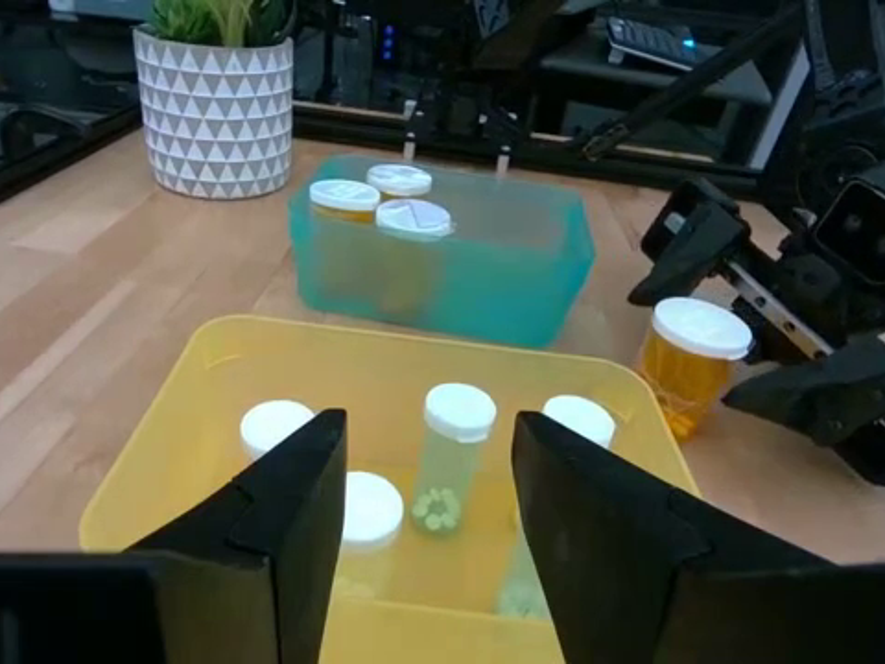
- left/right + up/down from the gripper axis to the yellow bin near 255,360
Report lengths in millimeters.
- To line the gripper up with the yellow bin near 255,360 in its own frame, it should move 64 millimeters to the left and 43 millimeters down.
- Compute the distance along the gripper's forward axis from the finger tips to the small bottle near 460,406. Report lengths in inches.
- About 4.2 inches along the axis.
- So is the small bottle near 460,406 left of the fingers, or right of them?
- Hmm, right.
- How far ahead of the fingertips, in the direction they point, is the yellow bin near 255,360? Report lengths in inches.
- The yellow bin near 255,360 is 5.8 inches ahead.
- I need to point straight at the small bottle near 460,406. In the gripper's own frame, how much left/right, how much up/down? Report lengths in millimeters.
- Shift 21 millimeters to the right and 46 millimeters down.
